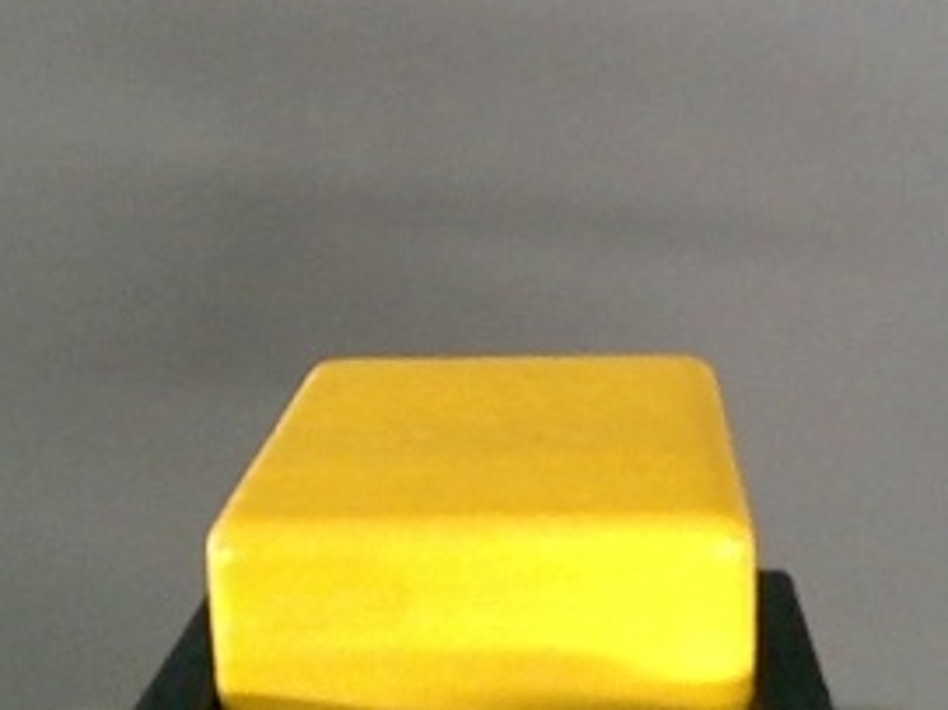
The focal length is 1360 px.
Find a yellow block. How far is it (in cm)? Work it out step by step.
Pixel: (480, 568)
Endpoints: (218, 675), (750, 675)
Size in pixels = 750 - 218 = 532 px
Real size ≈ 4.8 cm
Depth = focal length * real size / size in pixels = 1360 * 4.8 / 532 = 12.3 cm
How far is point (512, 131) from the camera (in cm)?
34.5
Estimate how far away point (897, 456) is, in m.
0.36
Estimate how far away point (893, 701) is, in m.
0.39
